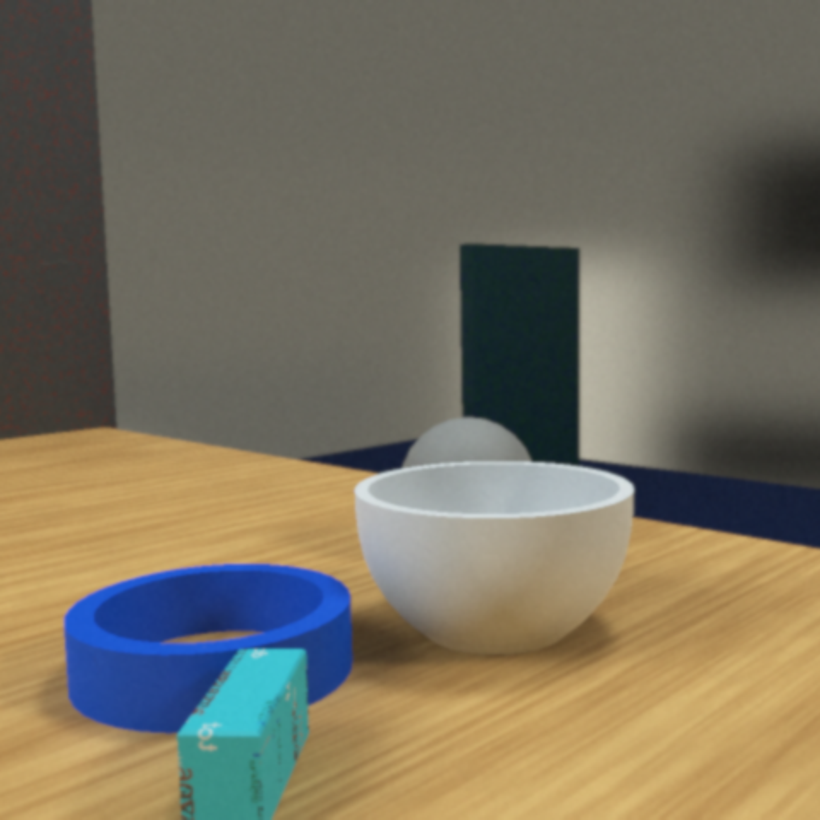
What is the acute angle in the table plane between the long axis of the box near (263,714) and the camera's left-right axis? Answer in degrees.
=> 85
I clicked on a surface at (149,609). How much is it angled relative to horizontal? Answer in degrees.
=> 90
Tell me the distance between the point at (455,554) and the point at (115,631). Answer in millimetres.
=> 126
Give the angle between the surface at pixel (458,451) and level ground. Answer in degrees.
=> 50
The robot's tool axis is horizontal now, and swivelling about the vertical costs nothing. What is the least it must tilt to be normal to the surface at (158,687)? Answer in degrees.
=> 0
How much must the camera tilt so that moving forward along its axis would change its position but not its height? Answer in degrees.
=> 7
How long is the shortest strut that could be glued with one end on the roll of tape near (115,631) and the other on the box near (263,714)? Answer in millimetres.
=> 5
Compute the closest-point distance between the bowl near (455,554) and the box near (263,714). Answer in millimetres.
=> 56
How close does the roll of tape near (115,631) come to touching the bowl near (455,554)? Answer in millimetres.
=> 11
